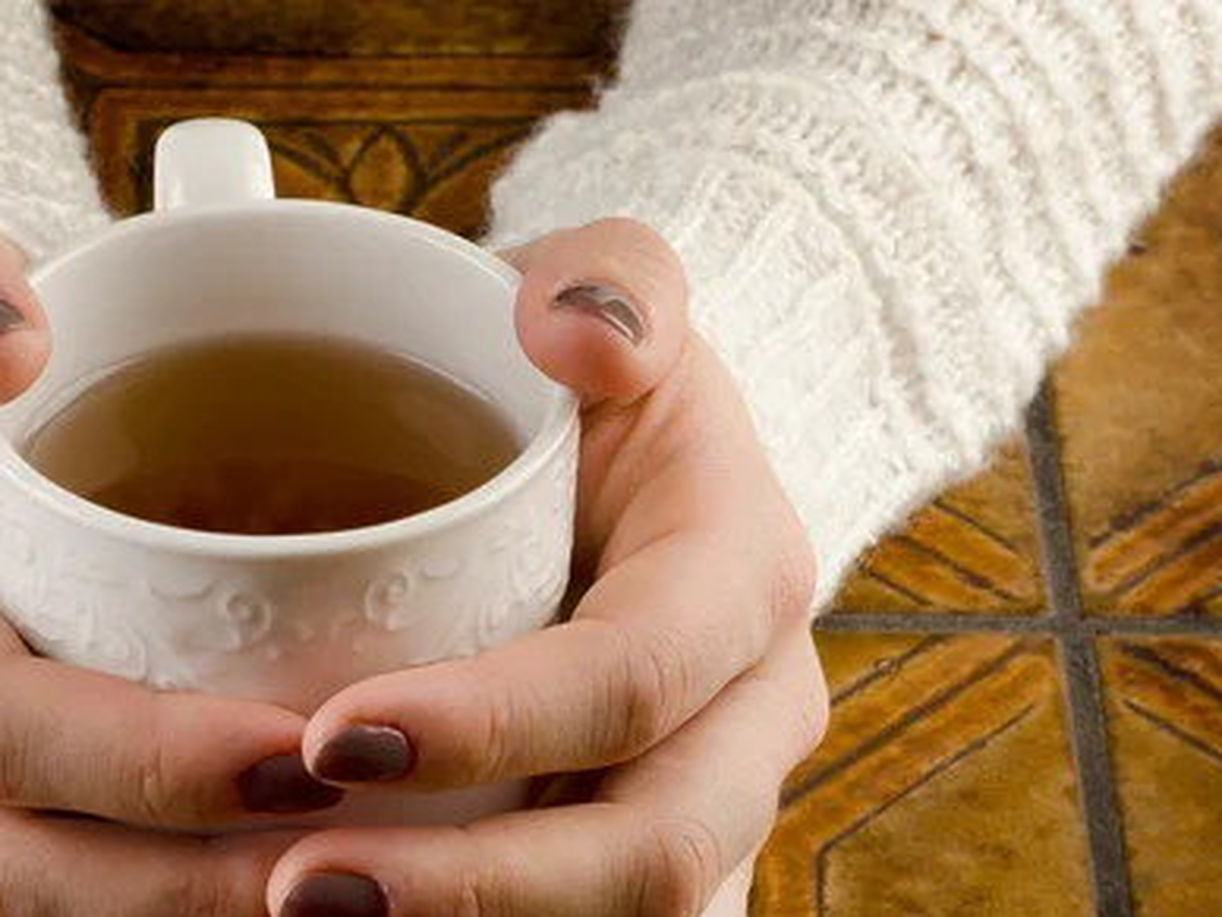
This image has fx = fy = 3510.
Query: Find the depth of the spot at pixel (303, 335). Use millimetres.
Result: around 532 mm
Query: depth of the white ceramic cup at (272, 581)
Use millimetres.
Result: around 468 mm
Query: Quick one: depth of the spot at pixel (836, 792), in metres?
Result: around 0.640 m
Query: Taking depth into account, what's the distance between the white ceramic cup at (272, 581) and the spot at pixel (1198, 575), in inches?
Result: around 11.2 in
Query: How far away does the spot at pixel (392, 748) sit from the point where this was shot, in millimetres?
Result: around 481 mm
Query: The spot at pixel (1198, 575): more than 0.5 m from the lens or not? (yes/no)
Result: yes
